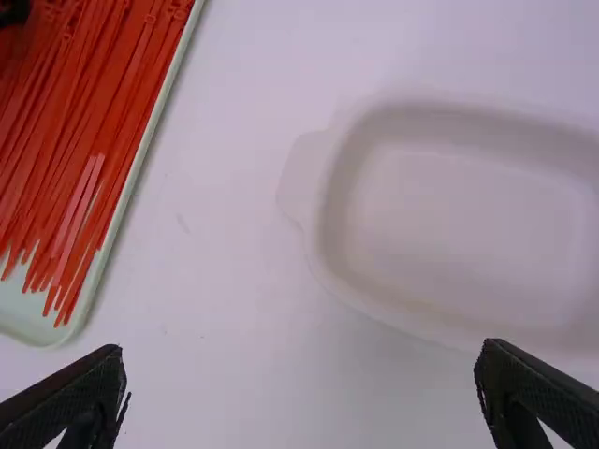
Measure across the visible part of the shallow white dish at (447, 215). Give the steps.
Physical size ≈ 14.4 cm
Edge pixels: (431, 339), (453, 103)
Size in pixels = √((453 − 431)² + (339 − 103)²) = 237 px
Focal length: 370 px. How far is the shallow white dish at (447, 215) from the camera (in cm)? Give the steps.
Distance from the camera = focal length × physical size ÷ size in pixels = 370 × 14.4 ÷ 237 = 22.5 cm
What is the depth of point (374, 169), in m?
0.260
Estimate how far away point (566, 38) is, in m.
0.257
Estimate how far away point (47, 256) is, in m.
0.297
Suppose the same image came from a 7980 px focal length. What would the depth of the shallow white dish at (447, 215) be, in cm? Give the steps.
Distance from the camera = focal length × physical size ÷ size in pixels = 7980 × 14.4 ÷ 237 = 484.9 cm
